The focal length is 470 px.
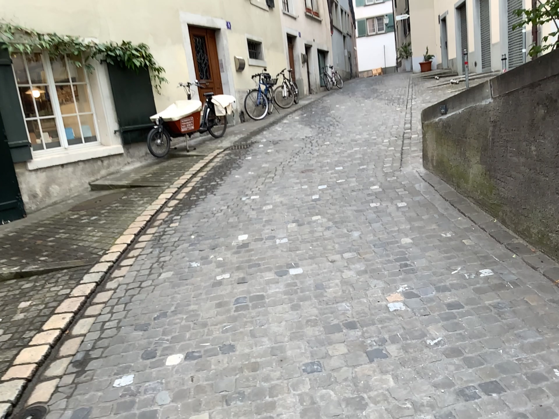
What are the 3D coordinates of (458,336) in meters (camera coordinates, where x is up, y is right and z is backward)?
(-0.64, 0.93, -2.36)

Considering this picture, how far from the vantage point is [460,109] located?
12.9ft

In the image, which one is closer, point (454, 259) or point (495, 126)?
point (454, 259)

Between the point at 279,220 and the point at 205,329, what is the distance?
5.75ft

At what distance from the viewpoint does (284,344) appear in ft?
8.32

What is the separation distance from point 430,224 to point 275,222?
1389 mm

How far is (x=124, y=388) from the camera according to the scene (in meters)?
2.39

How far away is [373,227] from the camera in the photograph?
3.88m

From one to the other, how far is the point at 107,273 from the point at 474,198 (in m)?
3.10

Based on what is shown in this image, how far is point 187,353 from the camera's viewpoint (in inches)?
103

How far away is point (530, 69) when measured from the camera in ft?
10.0

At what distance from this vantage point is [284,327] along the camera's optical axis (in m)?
2.70

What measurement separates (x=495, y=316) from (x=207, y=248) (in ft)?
7.78

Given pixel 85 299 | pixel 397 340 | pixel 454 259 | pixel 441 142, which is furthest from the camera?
pixel 441 142

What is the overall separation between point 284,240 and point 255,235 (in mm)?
319

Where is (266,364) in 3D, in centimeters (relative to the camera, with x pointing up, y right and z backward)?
(-80, -4, -239)

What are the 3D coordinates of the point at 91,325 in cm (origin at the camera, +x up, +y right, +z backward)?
(-77, -121, -309)

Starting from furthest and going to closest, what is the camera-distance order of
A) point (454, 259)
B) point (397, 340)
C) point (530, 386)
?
point (454, 259) > point (397, 340) > point (530, 386)

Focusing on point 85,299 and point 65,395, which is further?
point 85,299

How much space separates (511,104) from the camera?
3.25 metres

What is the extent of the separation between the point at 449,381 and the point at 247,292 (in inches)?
58.7

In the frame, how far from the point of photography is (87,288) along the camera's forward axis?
3.60 m

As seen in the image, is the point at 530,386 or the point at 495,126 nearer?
the point at 530,386
